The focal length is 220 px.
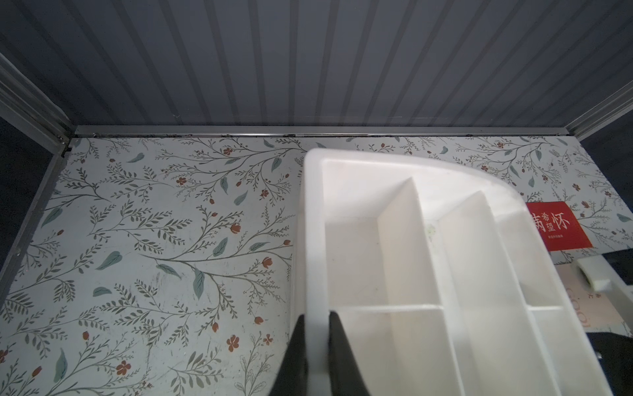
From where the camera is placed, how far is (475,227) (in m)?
0.172

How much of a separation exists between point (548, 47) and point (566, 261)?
367mm

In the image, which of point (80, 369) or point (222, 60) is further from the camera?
point (222, 60)

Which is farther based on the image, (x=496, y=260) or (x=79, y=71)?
(x=79, y=71)

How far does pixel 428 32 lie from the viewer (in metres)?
0.356

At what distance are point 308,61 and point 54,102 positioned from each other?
453 mm

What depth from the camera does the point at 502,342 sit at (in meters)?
0.148

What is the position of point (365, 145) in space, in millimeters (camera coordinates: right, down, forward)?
(104, -102, 470)

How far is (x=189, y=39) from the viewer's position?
329 mm

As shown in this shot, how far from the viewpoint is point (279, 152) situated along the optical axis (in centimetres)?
43.7

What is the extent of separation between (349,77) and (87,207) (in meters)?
0.480

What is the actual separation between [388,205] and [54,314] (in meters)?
0.435

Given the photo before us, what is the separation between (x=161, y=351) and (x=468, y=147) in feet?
2.147

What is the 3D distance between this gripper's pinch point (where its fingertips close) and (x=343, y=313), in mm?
33

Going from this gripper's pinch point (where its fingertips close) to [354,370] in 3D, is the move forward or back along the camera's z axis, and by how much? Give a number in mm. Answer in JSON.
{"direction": "back", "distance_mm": 30}

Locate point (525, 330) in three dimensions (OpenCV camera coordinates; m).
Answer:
(0.129, 0.077, 0.137)

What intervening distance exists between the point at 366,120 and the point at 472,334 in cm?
42.3

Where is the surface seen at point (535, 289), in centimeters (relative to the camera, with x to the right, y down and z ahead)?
(15.2, 6.0, 15.3)

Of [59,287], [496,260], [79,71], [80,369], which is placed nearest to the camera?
[496,260]

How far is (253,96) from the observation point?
42.1 cm

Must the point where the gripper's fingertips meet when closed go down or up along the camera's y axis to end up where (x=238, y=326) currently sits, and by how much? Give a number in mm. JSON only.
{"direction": "down", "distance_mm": 117}

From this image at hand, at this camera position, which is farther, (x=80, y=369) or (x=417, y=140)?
(x=417, y=140)

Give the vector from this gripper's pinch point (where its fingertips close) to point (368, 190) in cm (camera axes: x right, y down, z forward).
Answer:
(3.8, -5.5, 6.7)

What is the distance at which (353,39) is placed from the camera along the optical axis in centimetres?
35.1

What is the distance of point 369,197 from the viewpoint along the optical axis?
17.0cm

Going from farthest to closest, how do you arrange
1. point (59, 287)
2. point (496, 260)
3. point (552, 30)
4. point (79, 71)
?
1. point (552, 30)
2. point (79, 71)
3. point (59, 287)
4. point (496, 260)

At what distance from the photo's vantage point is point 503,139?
52.7 centimetres
